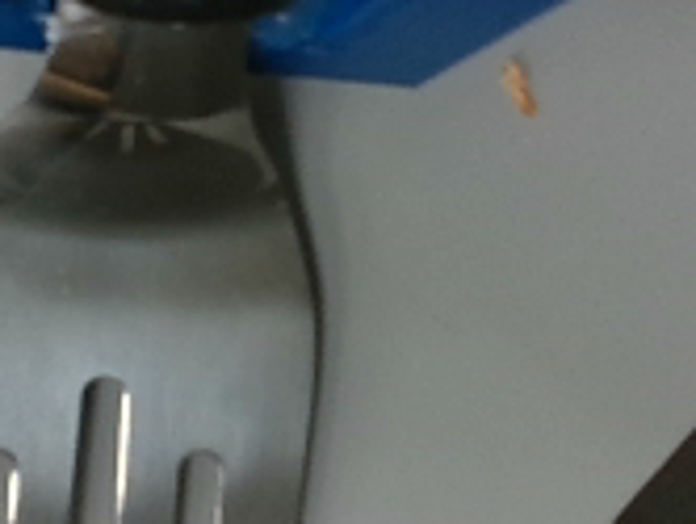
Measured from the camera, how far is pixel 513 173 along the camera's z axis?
0.440 ft

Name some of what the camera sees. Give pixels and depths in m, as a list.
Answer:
- metal fork (111, 316): 0.124 m

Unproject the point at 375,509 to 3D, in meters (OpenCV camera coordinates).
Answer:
(0.003, 0.027, 0.142)

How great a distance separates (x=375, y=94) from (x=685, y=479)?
0.941 ft

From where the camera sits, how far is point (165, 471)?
0.132m

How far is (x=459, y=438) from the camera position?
142 mm

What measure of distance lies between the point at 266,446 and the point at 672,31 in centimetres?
6.0

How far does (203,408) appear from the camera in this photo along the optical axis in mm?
130

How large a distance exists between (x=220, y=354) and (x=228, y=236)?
0.012 metres

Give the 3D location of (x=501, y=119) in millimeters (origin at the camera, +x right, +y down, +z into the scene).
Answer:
(16, -15, 132)

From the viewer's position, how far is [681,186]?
0.454 ft

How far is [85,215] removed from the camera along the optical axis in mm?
121

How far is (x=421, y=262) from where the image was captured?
135 millimetres

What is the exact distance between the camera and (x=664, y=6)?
5.21 inches
